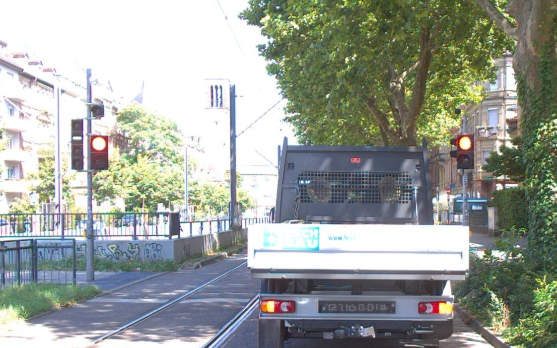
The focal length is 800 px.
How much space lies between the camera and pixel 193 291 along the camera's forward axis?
632 inches

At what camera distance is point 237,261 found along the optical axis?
2614 cm

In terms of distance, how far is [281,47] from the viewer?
30.9m

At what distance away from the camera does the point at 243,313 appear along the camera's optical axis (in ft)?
40.4

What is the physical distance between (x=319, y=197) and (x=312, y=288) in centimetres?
125

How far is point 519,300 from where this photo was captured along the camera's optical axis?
34.3ft

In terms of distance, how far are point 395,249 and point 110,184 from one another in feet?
238

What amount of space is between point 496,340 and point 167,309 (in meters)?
5.76

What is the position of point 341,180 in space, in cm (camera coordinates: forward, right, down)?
(994, 78, 8)

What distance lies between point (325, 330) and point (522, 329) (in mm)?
2240

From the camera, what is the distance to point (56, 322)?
37.6 ft

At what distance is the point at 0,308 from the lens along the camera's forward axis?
11.9m

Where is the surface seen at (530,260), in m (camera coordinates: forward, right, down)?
(10.92, 3.53, 1.15)

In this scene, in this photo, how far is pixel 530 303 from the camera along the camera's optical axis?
32.4 ft

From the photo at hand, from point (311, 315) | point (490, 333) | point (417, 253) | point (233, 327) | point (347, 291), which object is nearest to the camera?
point (417, 253)

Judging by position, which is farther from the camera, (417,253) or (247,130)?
(247,130)

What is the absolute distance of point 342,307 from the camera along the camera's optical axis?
7.83 meters

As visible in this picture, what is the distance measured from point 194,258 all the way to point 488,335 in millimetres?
16300

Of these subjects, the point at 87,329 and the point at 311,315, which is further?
the point at 87,329

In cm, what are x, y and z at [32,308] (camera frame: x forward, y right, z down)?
(1226, -365, 191)

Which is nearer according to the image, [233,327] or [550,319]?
[550,319]

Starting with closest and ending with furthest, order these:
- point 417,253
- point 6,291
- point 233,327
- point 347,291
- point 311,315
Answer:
point 417,253 → point 311,315 → point 347,291 → point 233,327 → point 6,291

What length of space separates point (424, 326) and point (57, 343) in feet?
14.5
